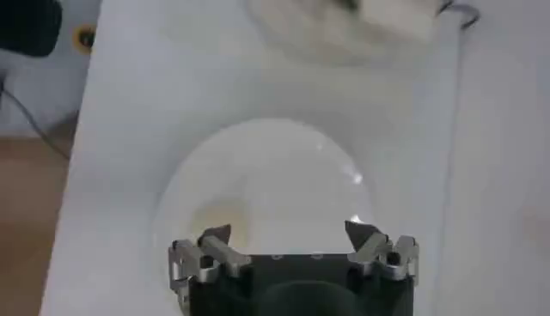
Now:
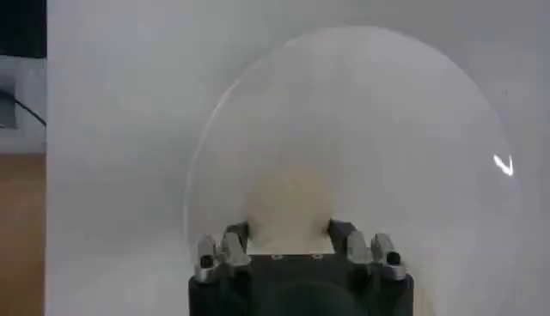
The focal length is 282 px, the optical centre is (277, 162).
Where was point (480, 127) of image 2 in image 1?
[352, 193]
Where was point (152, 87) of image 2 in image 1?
[143, 139]
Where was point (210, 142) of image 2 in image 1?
[175, 179]
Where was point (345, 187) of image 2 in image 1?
[258, 220]
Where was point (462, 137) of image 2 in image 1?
[340, 198]
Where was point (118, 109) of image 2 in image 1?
[118, 150]
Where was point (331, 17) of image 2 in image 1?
[268, 110]
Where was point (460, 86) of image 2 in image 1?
[341, 166]
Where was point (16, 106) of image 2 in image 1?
[3, 95]
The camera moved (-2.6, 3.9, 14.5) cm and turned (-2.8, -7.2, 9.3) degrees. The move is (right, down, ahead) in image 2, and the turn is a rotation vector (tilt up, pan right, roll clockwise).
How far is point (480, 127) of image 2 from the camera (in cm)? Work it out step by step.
Match in image 1: (352, 193)
Lens distortion: small
Without the rotation = (352, 193) rotated by (2.8, 7.2, -9.3) degrees = (394, 164)
Shift in x = 394 - 480 = -86 px
Pixels from centre = 394 - 277 = 117 px
Depth = (focal length · move right - pixels from centre · move ahead) / shift = (282 · (-2.6) - 117 · 14.5) / (-86) = (-733.2 - 1696.5) / (-86) = -2429.7 / (-86) = 28.3 cm
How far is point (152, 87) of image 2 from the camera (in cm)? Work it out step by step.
Match in image 1: (143, 139)
Lens distortion: small
Without the rotation = (143, 139) rotated by (2.8, 7.2, -9.3) degrees = (181, 145)
Shift in y = 145 - 87 = 58 px
Pixels from centre = 145 - 162 = -17 px
Depth = (focal length · move down - pixels from centre · move ahead) / shift = (282 · 3.9 - (-17) · 14.5) / 58 = (1099.8 - (-246.5)) / 58 = 1346.3 / 58 = 23.2 cm
